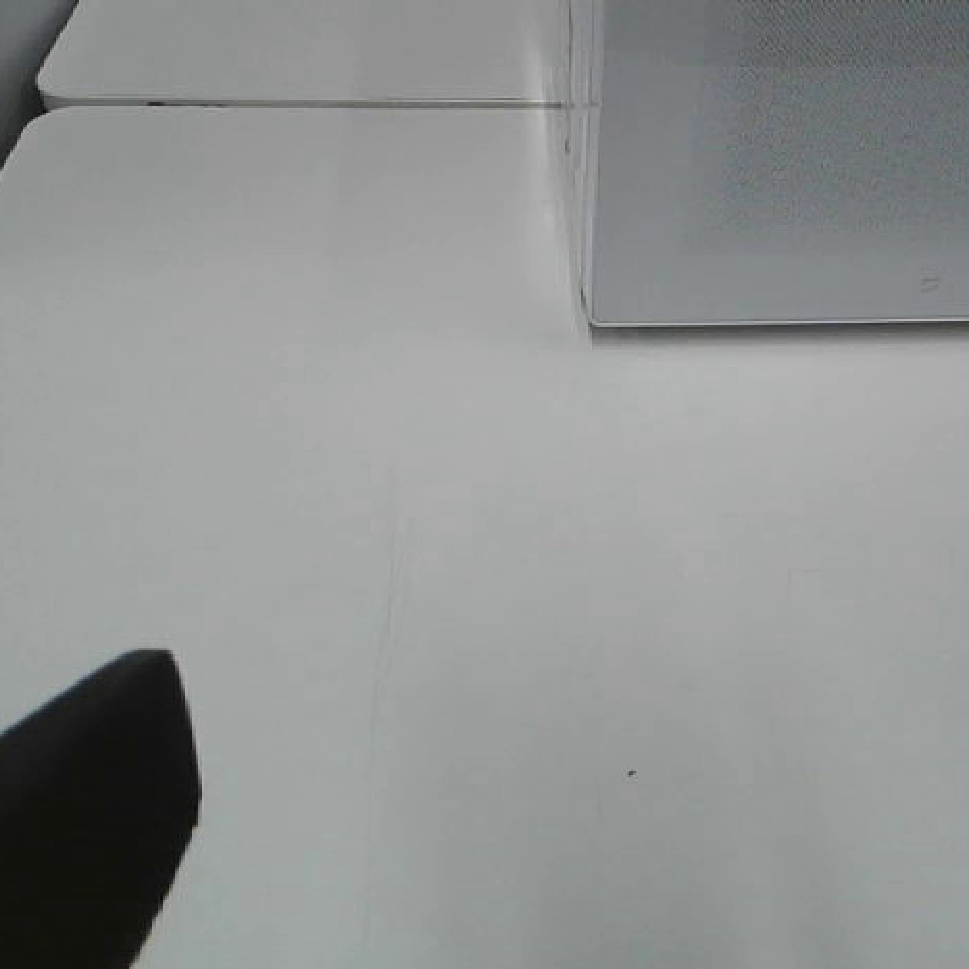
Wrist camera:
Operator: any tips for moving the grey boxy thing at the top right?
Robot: Push slowly, keep off the front panel.
Operator: Report the distance the spot at pixel column 917, row 167 lies ahead of the fingertips along the gripper's heading.
Robot: 38.3 centimetres.
Operator: Please say if the spot at pixel column 917, row 167 is on the left or right of the tool.
Robot: Right.
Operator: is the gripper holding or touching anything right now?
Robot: No, it doesn't appear to be holding or touching anything.
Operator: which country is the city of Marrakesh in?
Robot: Marrakesh is in Morocco.
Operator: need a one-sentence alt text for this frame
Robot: A dark gripper tip hovers over a mostly bare white tabletop, with a grey panel-sided object at the upper right.
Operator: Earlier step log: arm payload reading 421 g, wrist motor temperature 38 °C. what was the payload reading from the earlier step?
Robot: The payload reading was 421 g.
